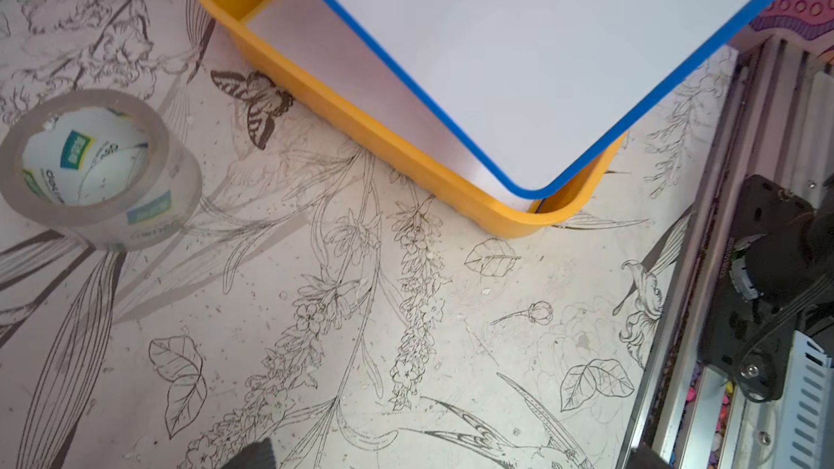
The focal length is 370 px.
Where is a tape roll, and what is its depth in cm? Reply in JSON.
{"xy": [99, 175], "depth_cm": 29.7}
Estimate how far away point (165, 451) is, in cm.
24.9
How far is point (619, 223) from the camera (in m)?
0.35
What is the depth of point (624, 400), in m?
0.30
